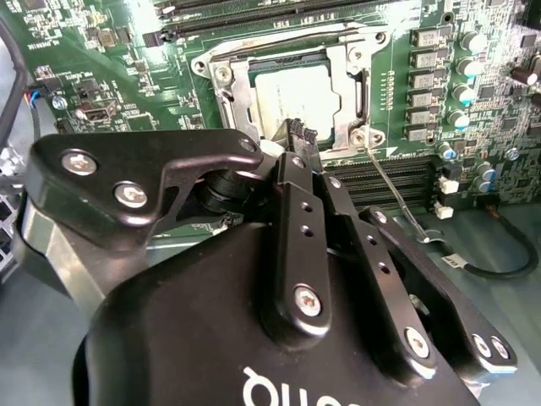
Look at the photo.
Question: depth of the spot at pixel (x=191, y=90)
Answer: 19.0 cm, roughly.

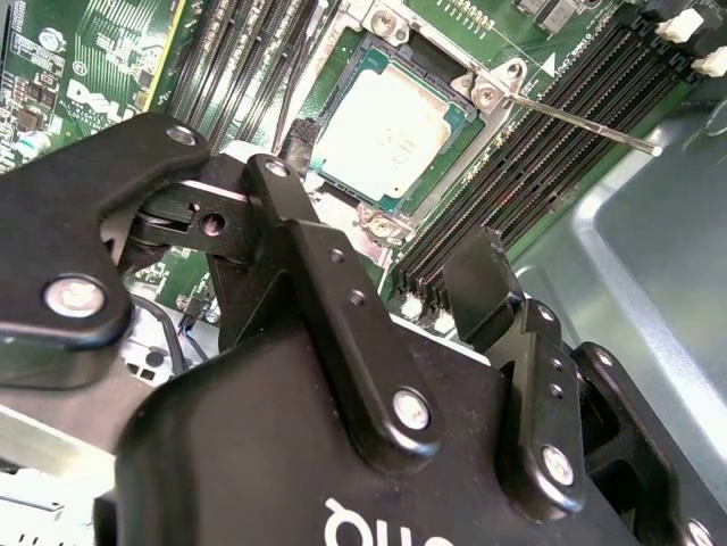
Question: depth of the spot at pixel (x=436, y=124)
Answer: 17.4 cm, roughly.

